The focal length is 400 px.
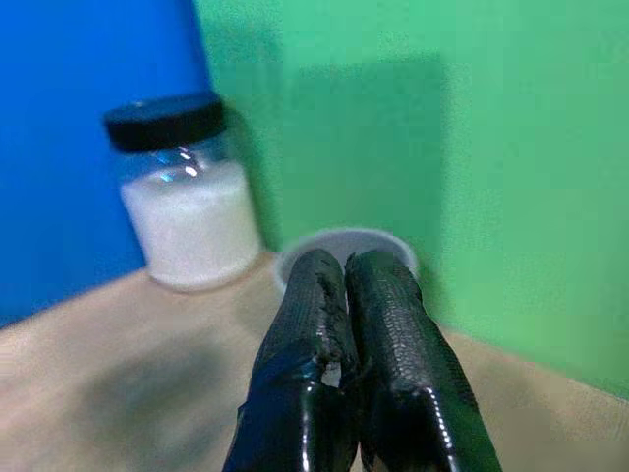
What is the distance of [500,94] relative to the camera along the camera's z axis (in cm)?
19.3

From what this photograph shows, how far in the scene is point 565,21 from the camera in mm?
162

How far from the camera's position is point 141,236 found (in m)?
0.35

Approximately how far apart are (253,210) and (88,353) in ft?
0.57

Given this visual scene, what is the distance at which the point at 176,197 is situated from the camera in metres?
0.31

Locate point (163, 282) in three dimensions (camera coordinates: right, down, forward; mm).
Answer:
(-135, 45, 356)

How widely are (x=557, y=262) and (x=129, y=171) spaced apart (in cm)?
30.7

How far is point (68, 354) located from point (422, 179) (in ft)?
0.96

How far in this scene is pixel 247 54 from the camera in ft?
1.01

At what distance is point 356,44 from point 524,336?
20.3cm

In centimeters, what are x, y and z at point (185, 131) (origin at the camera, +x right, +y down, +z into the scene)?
(-9.5, -7.4, 29.1)

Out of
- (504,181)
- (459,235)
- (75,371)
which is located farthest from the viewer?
(75,371)

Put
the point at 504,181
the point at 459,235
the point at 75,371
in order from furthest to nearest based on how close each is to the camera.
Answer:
the point at 75,371, the point at 459,235, the point at 504,181

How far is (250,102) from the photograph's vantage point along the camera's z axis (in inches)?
12.98

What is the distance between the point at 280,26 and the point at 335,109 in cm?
7.0

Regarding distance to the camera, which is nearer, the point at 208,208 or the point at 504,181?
the point at 504,181

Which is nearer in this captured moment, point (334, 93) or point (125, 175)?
point (334, 93)

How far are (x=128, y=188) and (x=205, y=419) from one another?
7.63 inches

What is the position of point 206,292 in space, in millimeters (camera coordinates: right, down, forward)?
(-95, 54, 353)

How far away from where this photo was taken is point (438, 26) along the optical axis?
199mm

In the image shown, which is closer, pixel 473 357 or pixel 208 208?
pixel 473 357

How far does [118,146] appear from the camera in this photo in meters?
0.30

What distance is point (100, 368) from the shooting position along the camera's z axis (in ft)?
0.95
